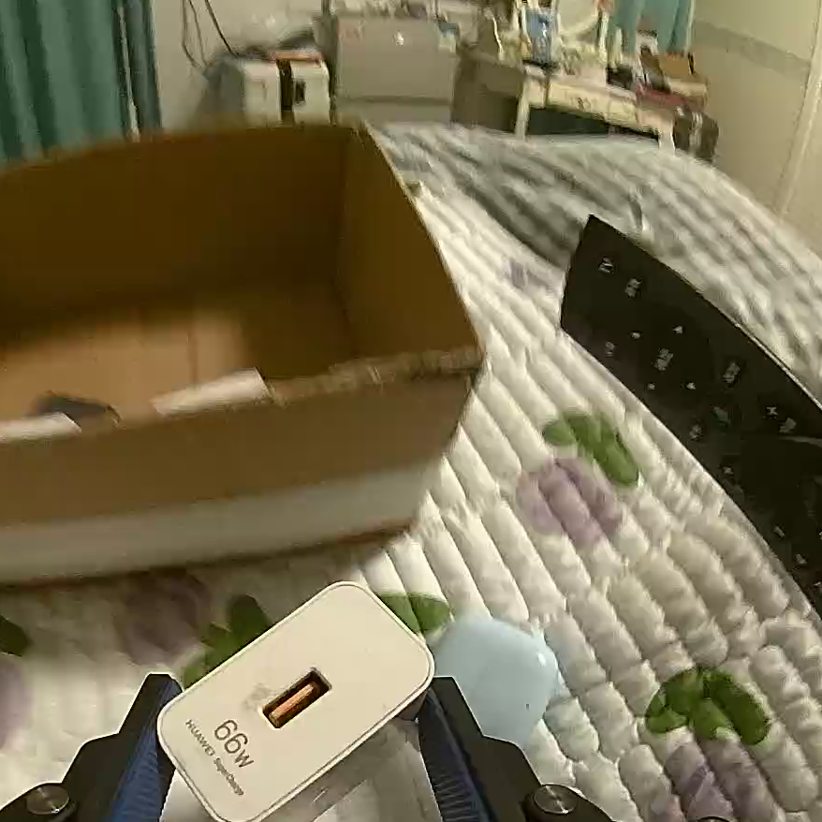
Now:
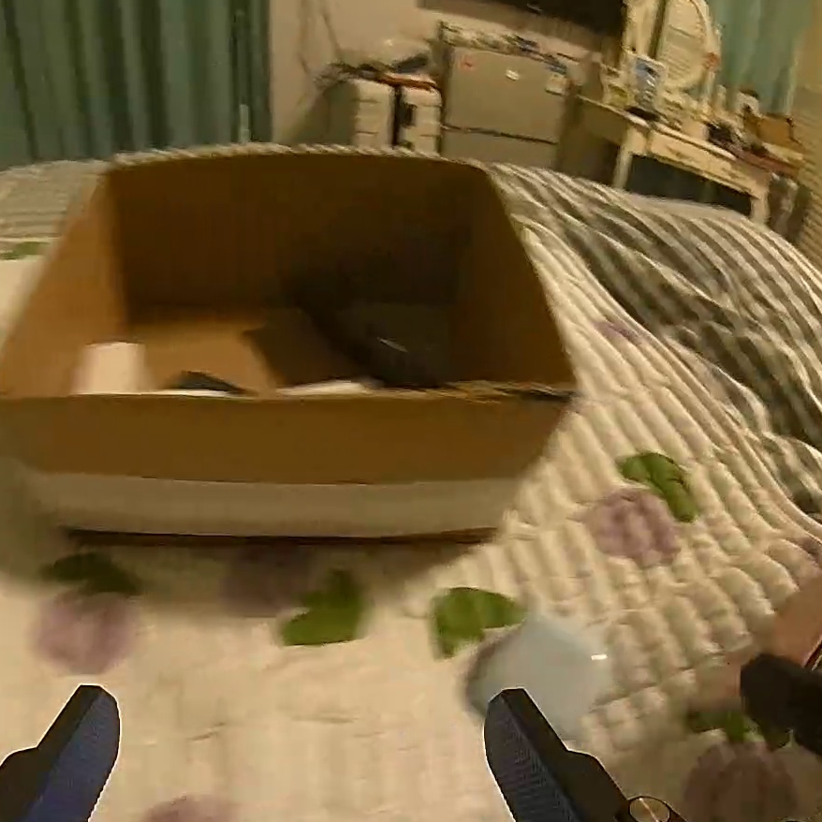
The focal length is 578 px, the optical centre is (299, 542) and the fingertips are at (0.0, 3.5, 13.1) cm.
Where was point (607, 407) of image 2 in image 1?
[523, 365]
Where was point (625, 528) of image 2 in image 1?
[558, 502]
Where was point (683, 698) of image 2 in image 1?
[641, 695]
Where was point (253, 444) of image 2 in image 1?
[121, 469]
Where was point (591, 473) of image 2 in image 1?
[513, 442]
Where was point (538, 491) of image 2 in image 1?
[456, 471]
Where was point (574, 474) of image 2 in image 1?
[494, 446]
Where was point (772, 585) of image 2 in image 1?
[732, 556]
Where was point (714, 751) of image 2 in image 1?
[680, 753]
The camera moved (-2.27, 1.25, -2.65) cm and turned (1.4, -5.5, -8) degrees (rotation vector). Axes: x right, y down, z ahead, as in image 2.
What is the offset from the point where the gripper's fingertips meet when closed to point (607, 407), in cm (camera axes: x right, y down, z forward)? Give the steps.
Match in image 1: (523, 365)
Lens distortion: too large to triangulate
Depth by eye ~ 28.7 cm
Right of the camera ~ 17.4 cm
Down from the camera ~ -7.6 cm
From the fingertips = (right, down, depth) - fingertips = (17.4, -7.6, 28.7) - (0.0, 3.5, 13.1) = (17.4, -11.1, 15.6) cm
Between the fingers? no
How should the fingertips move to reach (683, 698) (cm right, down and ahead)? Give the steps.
Match in image 1: (641, 695)
Lens distortion: significant, but it mostly cancels in the depth
Without the rotation = (641, 695) rotated by (-1.4, 5.5, 8) degrees = (695, 774)
Disparity in y = 774 - 698 = 76 px
Pixels from centre = 774 - 542 = 232 px
Depth = (focal length * move down - pixels from centre * move ahead) / disparity = (578 * 1.25 - 232 * (-2.65)) / 76 = (722.5 - (-614.8)) / 76 = 1337.3 / 76 = 17.6 cm
Right of the camera ~ 14.5 cm
Down from the camera ~ 5.9 cm
From the fingertips = (right, down, depth) - fingertips = (14.5, 5.9, 17.6) - (0.0, 3.5, 13.1) = (14.5, 2.4, 4.5) cm
Between the fingers? no
